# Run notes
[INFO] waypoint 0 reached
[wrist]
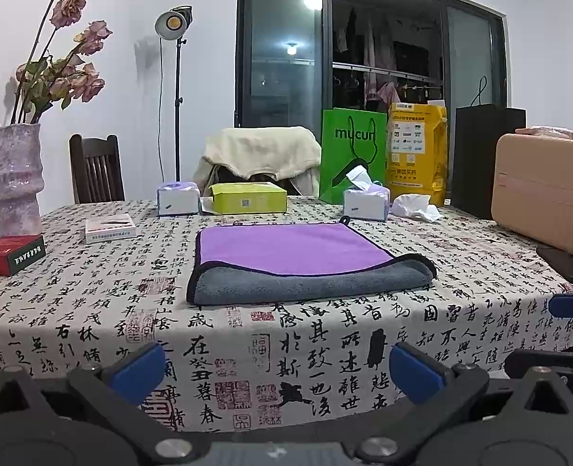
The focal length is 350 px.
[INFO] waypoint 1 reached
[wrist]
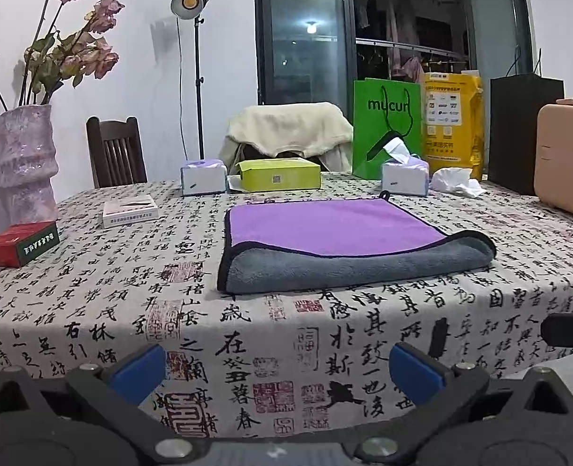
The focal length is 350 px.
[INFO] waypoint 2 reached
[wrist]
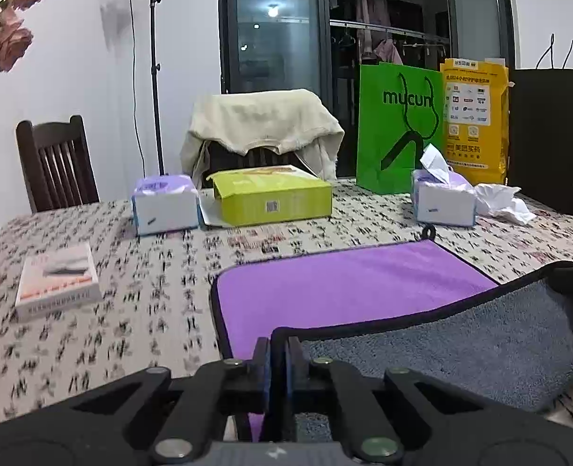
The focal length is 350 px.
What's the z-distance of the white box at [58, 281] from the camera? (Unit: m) 0.314
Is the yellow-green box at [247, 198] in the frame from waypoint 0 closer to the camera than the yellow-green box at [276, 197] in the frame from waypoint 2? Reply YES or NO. NO.
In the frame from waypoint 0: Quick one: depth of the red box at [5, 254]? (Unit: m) 0.393
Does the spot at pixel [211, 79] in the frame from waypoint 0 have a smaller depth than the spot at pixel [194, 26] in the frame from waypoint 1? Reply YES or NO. NO.
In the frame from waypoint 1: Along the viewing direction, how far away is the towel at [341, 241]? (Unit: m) 0.429
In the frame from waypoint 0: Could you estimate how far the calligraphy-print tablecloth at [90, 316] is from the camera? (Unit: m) 0.318
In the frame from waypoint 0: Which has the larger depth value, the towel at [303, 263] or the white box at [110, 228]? white box
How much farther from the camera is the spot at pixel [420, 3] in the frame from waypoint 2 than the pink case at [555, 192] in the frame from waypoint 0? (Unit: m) 2.441
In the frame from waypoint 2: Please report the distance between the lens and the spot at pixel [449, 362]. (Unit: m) 0.200
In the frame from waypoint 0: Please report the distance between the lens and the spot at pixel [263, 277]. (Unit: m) 0.382
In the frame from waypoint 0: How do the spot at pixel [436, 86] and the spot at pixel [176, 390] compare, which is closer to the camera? spot at pixel [176, 390]
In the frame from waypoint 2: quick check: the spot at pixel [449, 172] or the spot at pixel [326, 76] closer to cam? spot at pixel [449, 172]
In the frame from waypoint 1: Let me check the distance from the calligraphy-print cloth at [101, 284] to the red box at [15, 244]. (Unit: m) 0.175
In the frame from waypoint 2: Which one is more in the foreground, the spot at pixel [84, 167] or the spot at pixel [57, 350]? spot at pixel [57, 350]
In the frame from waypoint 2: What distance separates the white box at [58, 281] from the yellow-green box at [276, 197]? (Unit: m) 0.325
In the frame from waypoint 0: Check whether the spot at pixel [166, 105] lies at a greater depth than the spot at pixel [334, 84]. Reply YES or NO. NO.
